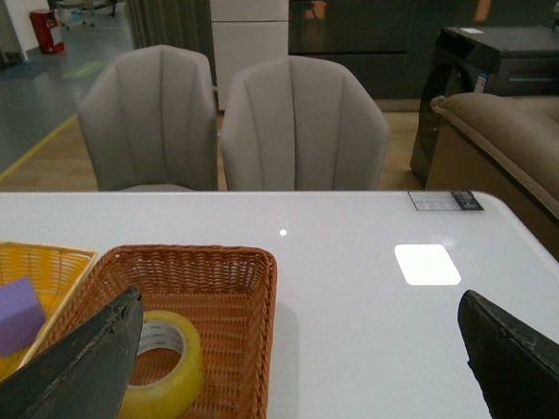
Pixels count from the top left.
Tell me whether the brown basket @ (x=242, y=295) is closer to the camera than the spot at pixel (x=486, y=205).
yes

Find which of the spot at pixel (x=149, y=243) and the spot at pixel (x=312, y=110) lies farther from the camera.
spot at pixel (x=312, y=110)

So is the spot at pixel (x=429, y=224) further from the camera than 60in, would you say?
no

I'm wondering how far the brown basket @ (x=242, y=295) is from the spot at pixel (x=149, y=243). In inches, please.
9.0

